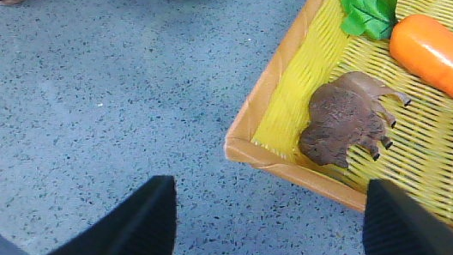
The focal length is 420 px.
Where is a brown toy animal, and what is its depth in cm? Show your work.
Pixel: (346, 106)
Opposite edges: (309, 104), (391, 140)
Size in pixels = √((391 − 309)² + (140 − 104)²) = 90 px
Actual size ≈ 5.8 cm
Depth = focal length × actual size ÷ size in pixels = 420 × 5.8 ÷ 90 = 27.1 cm
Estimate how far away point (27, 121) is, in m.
0.313
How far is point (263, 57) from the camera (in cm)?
36.1
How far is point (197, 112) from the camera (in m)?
0.329
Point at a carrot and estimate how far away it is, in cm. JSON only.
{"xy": [424, 45], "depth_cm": 32.3}
